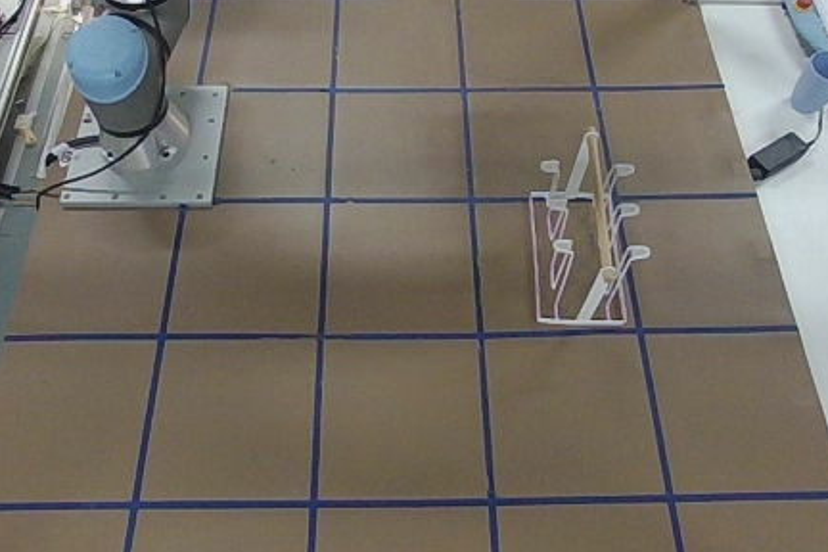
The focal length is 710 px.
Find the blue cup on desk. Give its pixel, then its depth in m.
(825, 73), 1.308 m
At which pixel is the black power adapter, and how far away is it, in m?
(790, 148), 1.302 m
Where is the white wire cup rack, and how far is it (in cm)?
(579, 267), 111.7 cm
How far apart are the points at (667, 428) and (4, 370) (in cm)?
95.9
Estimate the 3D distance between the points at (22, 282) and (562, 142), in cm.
92.0
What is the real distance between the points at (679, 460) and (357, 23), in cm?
95.6
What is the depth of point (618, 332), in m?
1.060
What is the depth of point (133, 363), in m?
1.044
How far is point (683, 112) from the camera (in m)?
1.266
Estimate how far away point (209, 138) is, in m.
1.230
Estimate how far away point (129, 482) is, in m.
0.961
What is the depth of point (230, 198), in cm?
118.9
